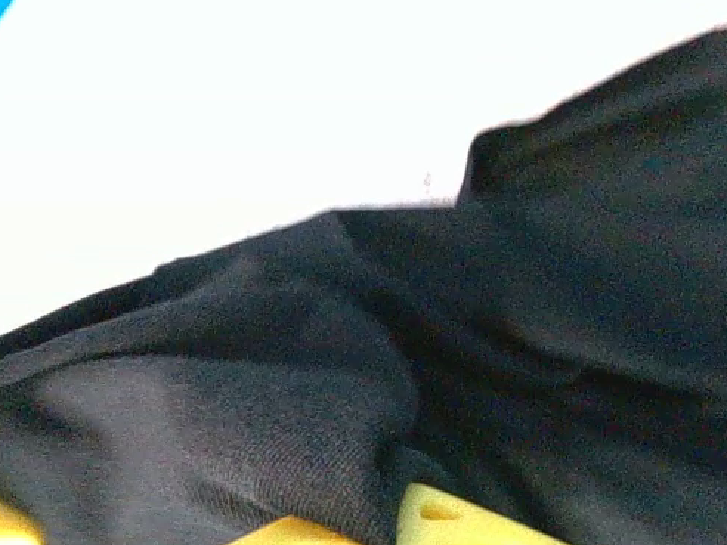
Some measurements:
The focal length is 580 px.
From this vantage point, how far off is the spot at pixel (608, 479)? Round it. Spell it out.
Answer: twenty-one centimetres
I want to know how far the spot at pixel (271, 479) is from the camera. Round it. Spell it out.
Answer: eight centimetres
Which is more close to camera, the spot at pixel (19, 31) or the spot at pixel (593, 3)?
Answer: the spot at pixel (593, 3)
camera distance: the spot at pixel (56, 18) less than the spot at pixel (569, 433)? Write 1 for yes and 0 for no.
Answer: 0
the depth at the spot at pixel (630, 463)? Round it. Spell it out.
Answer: twenty-one centimetres
